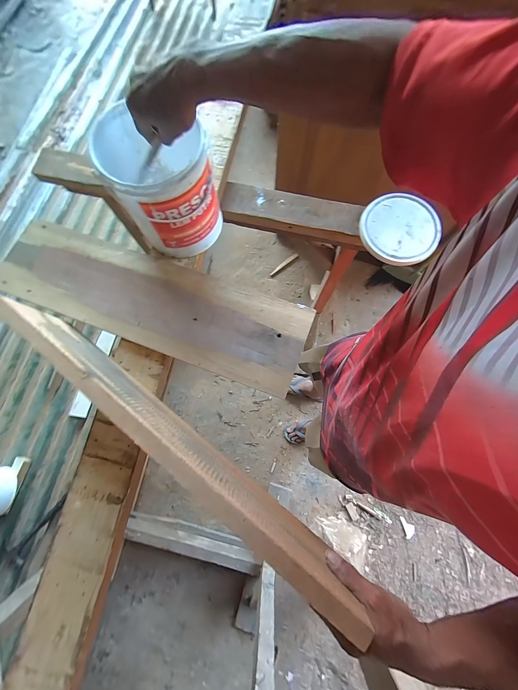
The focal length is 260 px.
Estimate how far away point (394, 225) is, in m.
0.573
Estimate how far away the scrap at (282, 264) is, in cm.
147.2
